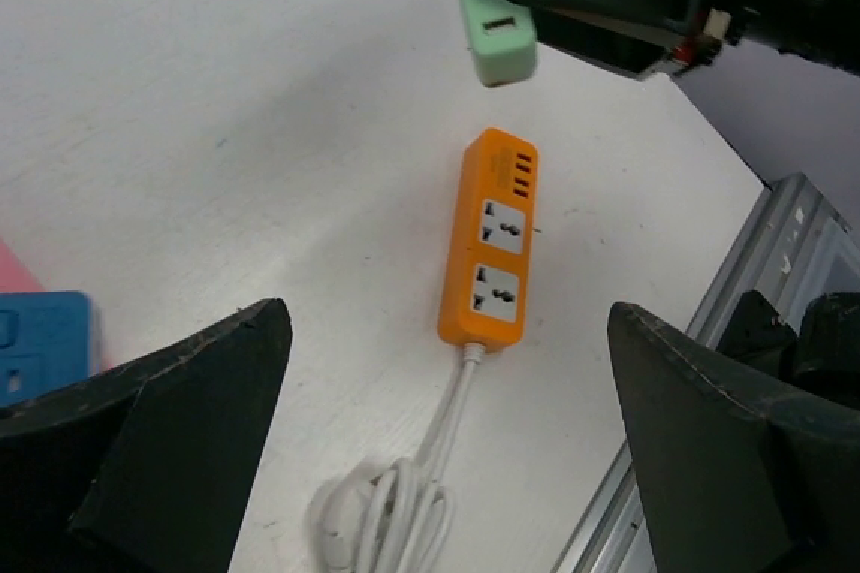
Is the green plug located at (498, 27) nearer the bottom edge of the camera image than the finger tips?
No.

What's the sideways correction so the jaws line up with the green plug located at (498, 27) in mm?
To line the gripper up with the green plug located at (498, 27), it needs to move 16 millimetres right.

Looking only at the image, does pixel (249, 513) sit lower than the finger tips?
Yes.

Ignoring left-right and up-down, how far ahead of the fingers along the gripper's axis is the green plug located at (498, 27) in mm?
Along where the gripper points, the separation between its tips and the green plug located at (498, 27) is 124 millimetres.

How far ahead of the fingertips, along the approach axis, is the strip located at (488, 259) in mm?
The forward distance from the fingertips along the approach axis to the strip located at (488, 259) is 162 millimetres.

